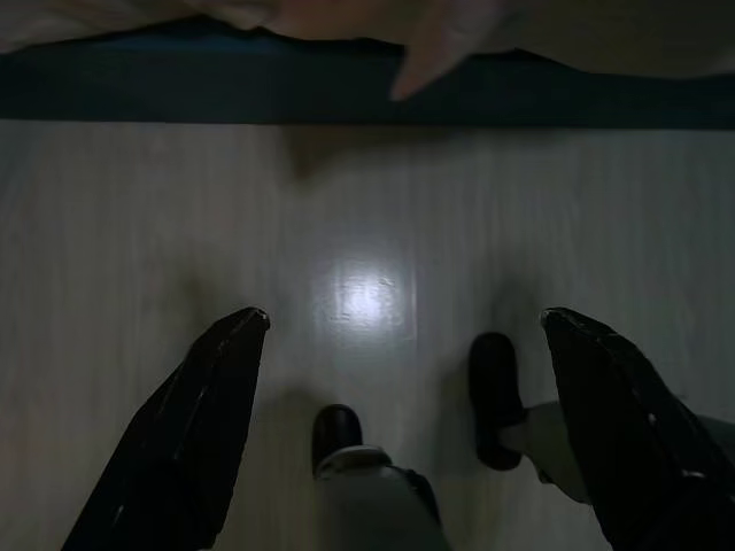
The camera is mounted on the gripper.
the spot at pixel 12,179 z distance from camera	61.7 cm
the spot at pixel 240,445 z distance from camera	9.4 cm
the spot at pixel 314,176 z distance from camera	65.9 cm
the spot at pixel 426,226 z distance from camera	67.2 cm
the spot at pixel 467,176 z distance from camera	68.5 cm
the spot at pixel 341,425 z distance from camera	60.1 cm
